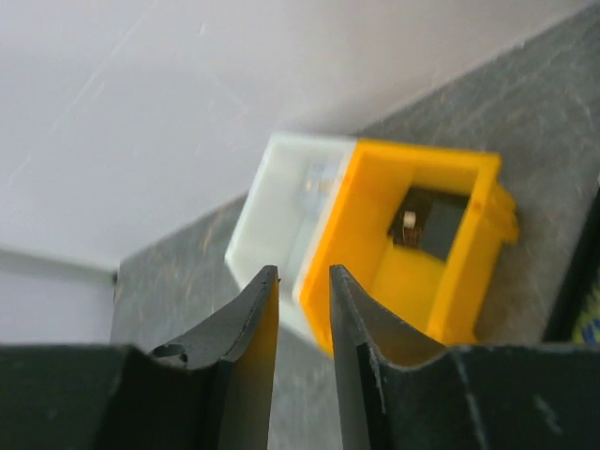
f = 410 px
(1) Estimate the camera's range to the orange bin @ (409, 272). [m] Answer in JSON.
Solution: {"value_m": 0.354}
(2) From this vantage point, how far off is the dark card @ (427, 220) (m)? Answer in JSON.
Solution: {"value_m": 0.349}
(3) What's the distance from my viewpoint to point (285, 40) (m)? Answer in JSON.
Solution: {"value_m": 0.345}
